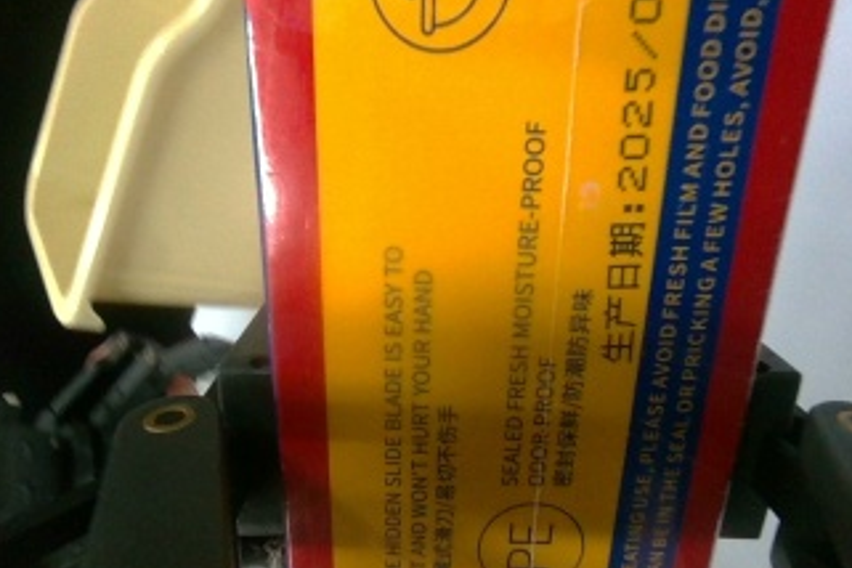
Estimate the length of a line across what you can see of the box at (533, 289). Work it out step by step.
Physical span ≈ 5.7 cm
Edges: (266, 289), (768, 289)
Span in the image = 768 − 266 = 502 px
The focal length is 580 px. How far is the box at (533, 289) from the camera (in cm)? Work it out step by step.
Depth = focal length × physical span / span in the image = 580 × 5.7 / 502 = 6.6 cm
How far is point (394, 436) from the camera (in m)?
0.072
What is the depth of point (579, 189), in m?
0.061
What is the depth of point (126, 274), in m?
0.294
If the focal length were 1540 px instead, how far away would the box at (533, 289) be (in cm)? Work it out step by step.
Depth = focal length × physical span / span in the image = 1540 × 5.7 / 502 = 17.5 cm
